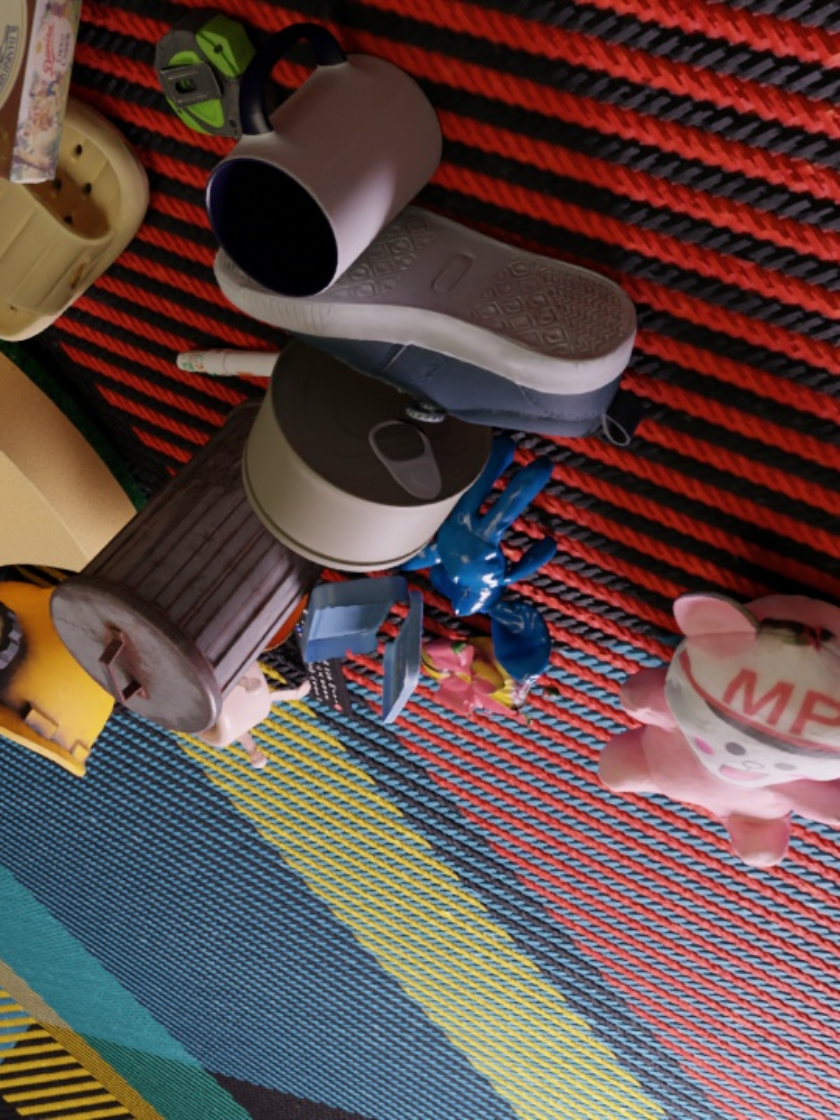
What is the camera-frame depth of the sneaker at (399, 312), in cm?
75.3
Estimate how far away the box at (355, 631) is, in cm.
97.2
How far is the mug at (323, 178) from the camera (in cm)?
69.6
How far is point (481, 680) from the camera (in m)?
0.968
